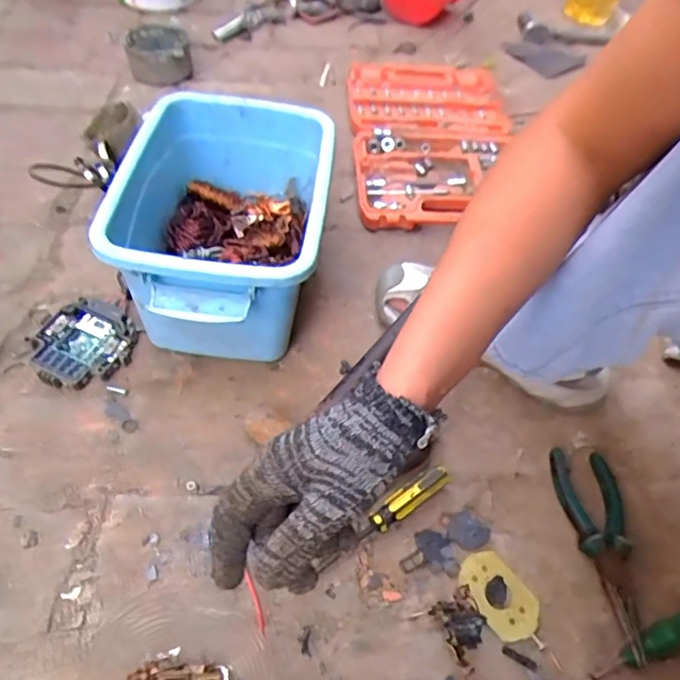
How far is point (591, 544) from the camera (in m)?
0.502
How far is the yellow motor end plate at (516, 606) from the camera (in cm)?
48.4
